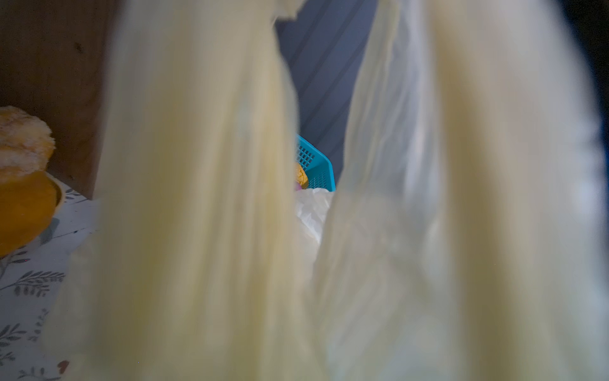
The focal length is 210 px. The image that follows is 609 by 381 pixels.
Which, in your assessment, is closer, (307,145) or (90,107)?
(90,107)

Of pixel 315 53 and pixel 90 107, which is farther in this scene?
pixel 315 53

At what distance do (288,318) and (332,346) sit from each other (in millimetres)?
46

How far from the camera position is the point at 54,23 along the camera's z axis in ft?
0.59

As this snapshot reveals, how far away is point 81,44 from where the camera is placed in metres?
0.18

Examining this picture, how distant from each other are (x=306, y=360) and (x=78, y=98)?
29.3 centimetres

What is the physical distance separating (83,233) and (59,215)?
31 millimetres

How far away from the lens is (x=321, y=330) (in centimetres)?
16.8

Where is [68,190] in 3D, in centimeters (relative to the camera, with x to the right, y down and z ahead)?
(-29.0, 0.0, 26.1)

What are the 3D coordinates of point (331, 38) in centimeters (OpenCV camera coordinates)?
(6.3, -33.1, 49.7)

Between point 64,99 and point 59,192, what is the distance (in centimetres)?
9.9

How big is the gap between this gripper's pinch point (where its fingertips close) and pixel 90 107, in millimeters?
272

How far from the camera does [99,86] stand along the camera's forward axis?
19.8 cm

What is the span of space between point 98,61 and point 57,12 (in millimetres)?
39

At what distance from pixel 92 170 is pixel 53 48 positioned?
113 millimetres

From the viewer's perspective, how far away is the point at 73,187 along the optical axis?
0.26m

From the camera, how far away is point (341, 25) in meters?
0.48

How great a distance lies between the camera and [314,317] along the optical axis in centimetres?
17.0

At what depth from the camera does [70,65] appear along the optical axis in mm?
194

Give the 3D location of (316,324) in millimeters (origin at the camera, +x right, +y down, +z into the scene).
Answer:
(10, 99, 170)

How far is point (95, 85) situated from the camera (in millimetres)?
199

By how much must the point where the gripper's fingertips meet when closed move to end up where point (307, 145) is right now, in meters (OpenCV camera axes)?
(0.008, -0.163, 0.482)
